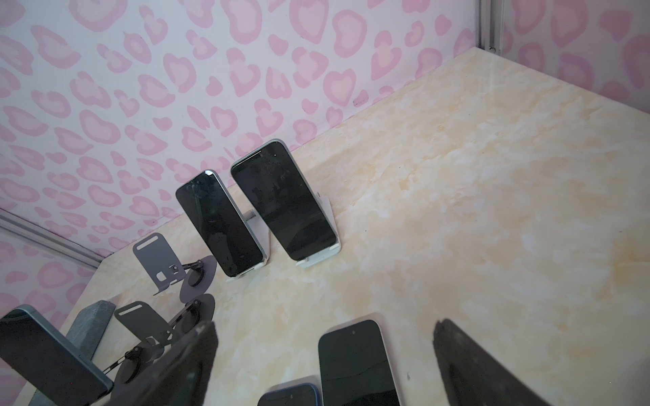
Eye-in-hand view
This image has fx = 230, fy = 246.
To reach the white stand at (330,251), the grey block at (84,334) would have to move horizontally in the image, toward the right.
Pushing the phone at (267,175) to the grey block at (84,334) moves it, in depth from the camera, farther
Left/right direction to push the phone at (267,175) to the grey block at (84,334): left.
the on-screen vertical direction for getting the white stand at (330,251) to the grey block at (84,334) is down
